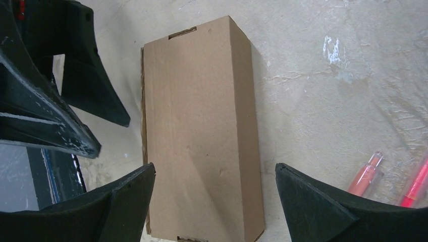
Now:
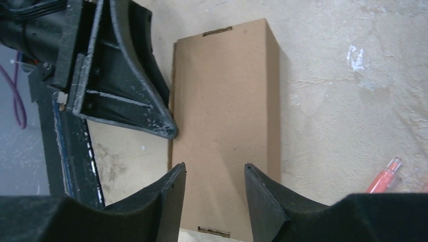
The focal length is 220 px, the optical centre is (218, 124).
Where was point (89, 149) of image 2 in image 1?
[73, 159]
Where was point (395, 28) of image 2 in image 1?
[370, 16]
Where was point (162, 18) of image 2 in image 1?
[136, 20]
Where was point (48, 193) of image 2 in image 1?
[37, 207]
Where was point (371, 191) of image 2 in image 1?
[354, 188]
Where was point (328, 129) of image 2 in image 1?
[308, 126]
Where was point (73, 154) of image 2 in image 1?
[58, 165]
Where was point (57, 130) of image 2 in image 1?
hidden
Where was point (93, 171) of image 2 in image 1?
[79, 181]
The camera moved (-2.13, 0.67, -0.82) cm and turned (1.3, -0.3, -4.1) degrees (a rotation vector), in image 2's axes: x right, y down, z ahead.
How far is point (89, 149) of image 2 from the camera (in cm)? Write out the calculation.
Same point in image 1: (73, 159)
Lens distortion: small
With the camera's turn undone = (73, 159) rotated by (-1.3, 0.3, 4.1) degrees = (72, 154)
Shift in x = 72 - 89 = -17 px
Pixels from centre = 72 - 218 = -146 px
Depth = (focal length * move right - pixels from centre * move ahead) / shift = (220 * (-2.13) - (-146) * (-0.82)) / (-17) = (-468.6 - 119.72) / (-17) = -588.32 / (-17) = 34.6 cm
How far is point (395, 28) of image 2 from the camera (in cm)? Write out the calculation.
Same point in image 1: (370, 16)
Lens distortion: small
With the camera's turn undone = (370, 16) rotated by (-1.3, 0.3, 4.1) degrees = (377, 33)
Shift in x = 377 - 395 = -18 px
Pixels from centre = 377 - 218 = 159 px
Depth = (focal length * move right - pixels from centre * move ahead) / shift = (220 * (-2.13) - 159 * (-0.82)) / (-18) = (-468.6 - (-130.38)) / (-18) = -338.22 / (-18) = 18.8 cm
